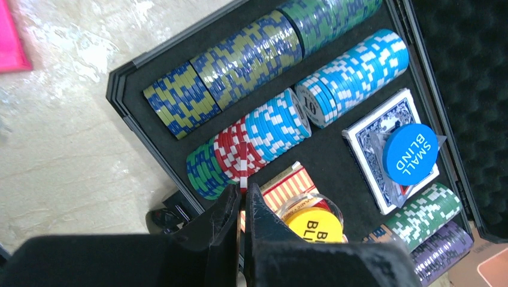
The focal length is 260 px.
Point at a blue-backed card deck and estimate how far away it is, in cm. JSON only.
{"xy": [396, 113], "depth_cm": 20.6}
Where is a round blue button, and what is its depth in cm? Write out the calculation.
Location: (411, 149)
Endpoints: (396, 182), (424, 125)
Apparent size = √((424 − 396)² + (182 − 125)²) = 64 px
Actual size ≈ 4.9 cm
Distance = focal length × actual size / apparent size = 260 × 4.9 / 64 = 19.9 cm
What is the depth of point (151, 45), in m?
0.20
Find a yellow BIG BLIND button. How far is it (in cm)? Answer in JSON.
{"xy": [314, 223], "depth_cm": 18.8}
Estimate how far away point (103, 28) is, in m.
0.19
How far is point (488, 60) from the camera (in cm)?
20.8
